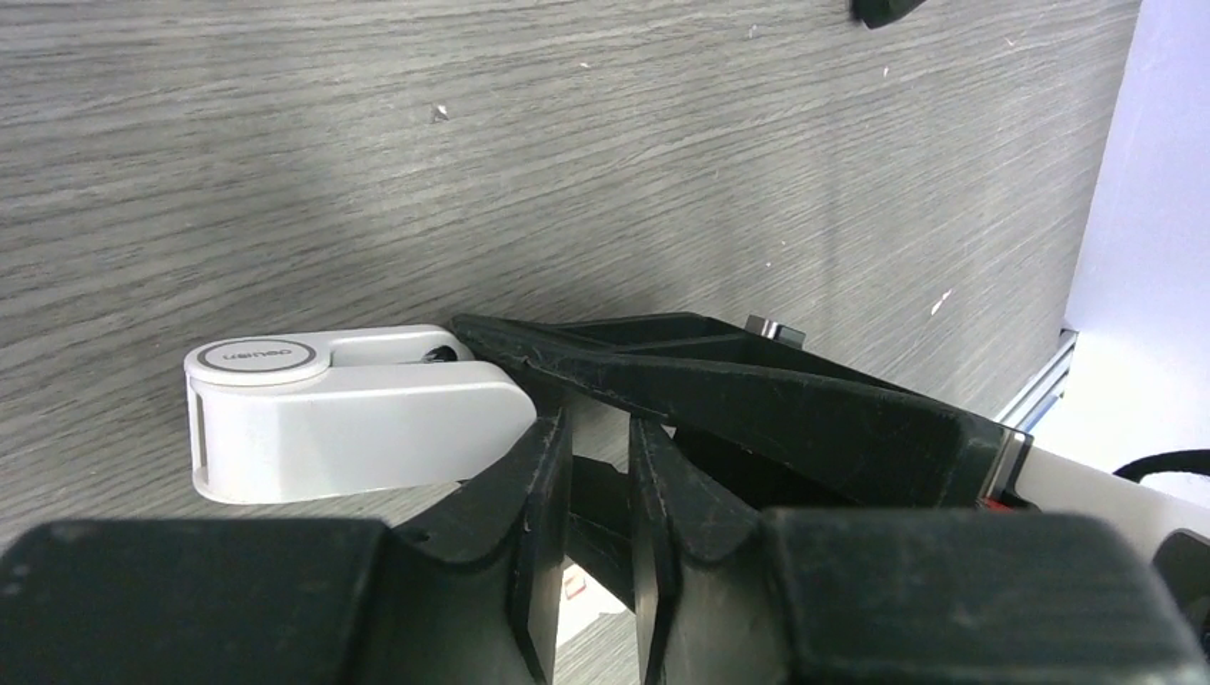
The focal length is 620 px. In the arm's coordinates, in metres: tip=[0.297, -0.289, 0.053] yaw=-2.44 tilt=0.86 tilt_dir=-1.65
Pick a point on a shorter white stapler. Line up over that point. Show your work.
Shorter white stapler: pixel (334, 414)
Where the gripper would land: (503, 375)
Error right in the image ≈ -0.056 m
Error up in the image ≈ 0.013 m, after correcting for the viewing angle (in raw pixels, the point is below the landing spot)
Image right, in the arm's axes = (cos(yaw), sin(yaw)) = (cos(-2.44), sin(-2.44)) = (-0.764, -0.645)
Image up, in the arm's axes = (-sin(yaw), cos(yaw)) = (0.645, -0.764)
Move = error right * image right + error up * image up = -0.056 * (-0.764, -0.645) + 0.013 * (0.645, -0.764) = (0.051, 0.026) m
New position = tip + move = (0.297, -0.289) + (0.051, 0.026) = (0.348, -0.263) m
Length of the move = sqrt(0.051^2 + 0.026^2) = 0.057 m
Lined up already (within 0.02 m)? 0.057 >= 0.02, so no
